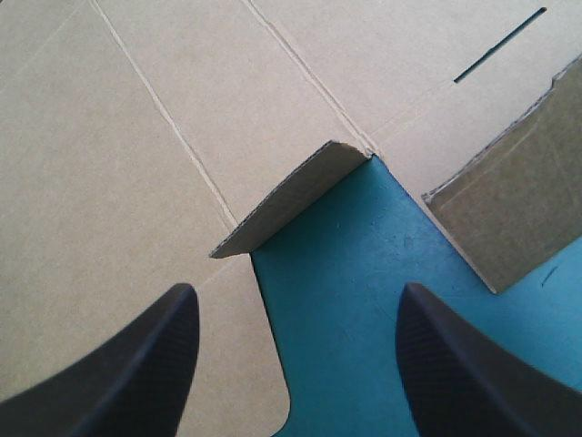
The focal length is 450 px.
### whats closer to the camera the surface at <411, 45> or the surface at <176, 353>
The surface at <176, 353>

### whats closer to the camera the surface at <155, 421> or the surface at <368, 204>
The surface at <155, 421>

### Depth to the surface at <304, 379>, please. In millimeters, please.
Roughly 263 millimetres

### How far does the surface at <243, 395> lie from the point of view of this shot? In millimeters, please.
Roughly 276 millimetres

### What's the depth of the surface at <212, 399> in this frame? In millimeters, please.
Roughly 283 millimetres

